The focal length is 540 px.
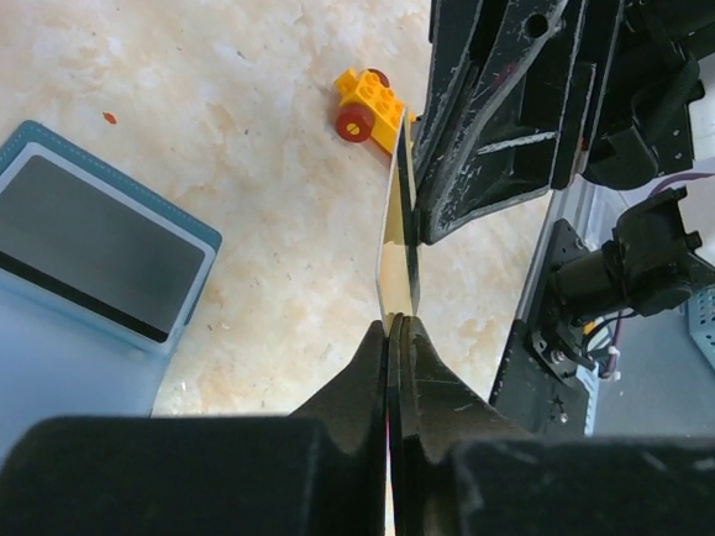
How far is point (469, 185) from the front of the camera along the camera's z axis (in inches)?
7.06

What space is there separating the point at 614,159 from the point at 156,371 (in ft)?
0.86

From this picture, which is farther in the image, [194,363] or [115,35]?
[115,35]

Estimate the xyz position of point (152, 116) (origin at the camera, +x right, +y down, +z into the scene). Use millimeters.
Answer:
(-112, -83, 299)

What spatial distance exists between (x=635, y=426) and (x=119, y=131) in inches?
21.77

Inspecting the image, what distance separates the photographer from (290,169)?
35.4 centimetres

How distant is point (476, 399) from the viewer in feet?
0.29

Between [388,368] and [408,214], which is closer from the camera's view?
[388,368]

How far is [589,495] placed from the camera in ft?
0.10

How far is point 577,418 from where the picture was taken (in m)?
0.47

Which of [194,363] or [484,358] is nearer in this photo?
[194,363]

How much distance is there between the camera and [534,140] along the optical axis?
196mm

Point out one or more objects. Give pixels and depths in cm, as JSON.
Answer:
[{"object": "yellow-orange toy block", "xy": [369, 103], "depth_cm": 38.7}, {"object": "dark credit card", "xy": [82, 246], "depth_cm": 24.1}]

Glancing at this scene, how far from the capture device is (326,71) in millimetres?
411

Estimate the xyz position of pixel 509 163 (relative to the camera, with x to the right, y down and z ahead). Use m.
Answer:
(0.062, -0.042, 0.211)

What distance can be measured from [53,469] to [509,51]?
0.581 ft

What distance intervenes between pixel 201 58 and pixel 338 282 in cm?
16.3

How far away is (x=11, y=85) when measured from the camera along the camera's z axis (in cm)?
25.6
